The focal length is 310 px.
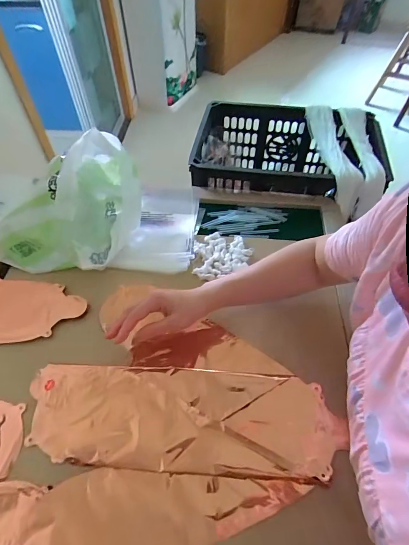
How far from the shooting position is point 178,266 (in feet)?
1.91

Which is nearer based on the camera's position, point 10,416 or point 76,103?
point 10,416

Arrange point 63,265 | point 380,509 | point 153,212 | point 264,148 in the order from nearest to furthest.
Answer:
point 380,509, point 63,265, point 153,212, point 264,148

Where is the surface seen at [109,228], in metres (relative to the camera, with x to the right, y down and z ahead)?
(-0.185, -0.086, 0.614)

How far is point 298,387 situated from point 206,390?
0.432 feet

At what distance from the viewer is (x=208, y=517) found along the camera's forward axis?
14.39 inches

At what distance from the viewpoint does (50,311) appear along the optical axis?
51.5cm

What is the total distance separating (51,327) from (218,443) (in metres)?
0.31

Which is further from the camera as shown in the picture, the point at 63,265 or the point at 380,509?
the point at 63,265

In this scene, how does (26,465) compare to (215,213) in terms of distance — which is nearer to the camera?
(26,465)

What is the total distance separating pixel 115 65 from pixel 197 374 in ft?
7.16

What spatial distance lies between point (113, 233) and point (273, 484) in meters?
0.48

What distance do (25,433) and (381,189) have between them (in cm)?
78.4

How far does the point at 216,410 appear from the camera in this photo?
1.406 feet

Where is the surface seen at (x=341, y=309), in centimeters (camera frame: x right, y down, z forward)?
(22.6, 6.0, 52.1)

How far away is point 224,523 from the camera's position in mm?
362

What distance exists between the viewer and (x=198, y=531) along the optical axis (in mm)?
357

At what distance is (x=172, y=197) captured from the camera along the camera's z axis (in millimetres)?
697

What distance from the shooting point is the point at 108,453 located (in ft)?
1.29

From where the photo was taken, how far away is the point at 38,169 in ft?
4.83

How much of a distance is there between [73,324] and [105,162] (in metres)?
0.32

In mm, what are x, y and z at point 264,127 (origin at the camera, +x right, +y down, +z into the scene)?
(174, -421, 912)

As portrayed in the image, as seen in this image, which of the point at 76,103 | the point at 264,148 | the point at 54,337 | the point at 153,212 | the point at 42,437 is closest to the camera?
the point at 42,437
